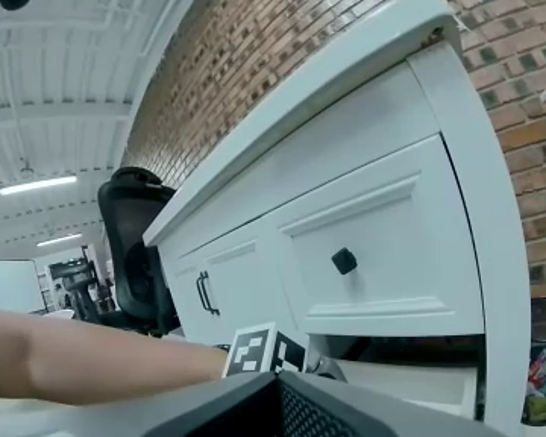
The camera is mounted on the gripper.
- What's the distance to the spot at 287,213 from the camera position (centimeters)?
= 36.4
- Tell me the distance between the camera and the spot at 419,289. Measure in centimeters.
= 23.1
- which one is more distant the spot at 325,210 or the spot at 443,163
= spot at 325,210
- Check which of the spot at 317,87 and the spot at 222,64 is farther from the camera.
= spot at 222,64
